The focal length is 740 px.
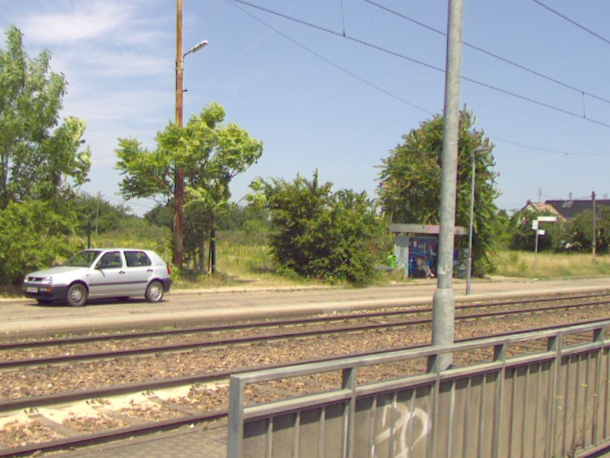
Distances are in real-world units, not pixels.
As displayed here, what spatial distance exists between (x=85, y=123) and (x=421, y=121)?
2136cm

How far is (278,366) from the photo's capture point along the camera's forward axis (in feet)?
30.7

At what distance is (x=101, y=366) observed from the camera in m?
8.98

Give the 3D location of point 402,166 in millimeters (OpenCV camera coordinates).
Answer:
(4521, -2855, 36906)

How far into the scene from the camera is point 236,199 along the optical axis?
2494 cm

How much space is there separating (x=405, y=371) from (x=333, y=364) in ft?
3.03

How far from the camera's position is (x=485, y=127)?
3956cm

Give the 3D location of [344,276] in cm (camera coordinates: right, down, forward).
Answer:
(145, 180, 2934)

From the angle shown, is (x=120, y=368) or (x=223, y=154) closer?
(x=120, y=368)

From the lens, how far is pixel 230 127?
88.3 feet

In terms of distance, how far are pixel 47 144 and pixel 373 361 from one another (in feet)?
40.6

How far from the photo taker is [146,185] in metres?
26.3

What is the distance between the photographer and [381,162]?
4020cm

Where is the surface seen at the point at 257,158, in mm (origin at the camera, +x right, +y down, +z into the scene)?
(-1661, -2325, 25673)

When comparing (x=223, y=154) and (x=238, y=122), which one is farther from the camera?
(x=238, y=122)

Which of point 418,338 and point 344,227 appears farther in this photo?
point 344,227

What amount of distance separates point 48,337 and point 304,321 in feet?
18.8

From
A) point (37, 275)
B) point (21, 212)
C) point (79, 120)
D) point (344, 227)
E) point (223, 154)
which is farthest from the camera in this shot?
point (344, 227)

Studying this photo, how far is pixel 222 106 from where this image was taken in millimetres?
26587

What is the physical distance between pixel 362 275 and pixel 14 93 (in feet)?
49.1

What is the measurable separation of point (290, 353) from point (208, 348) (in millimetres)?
1230

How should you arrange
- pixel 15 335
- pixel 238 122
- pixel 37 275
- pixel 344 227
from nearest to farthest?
pixel 15 335
pixel 37 275
pixel 238 122
pixel 344 227

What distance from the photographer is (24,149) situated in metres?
19.2
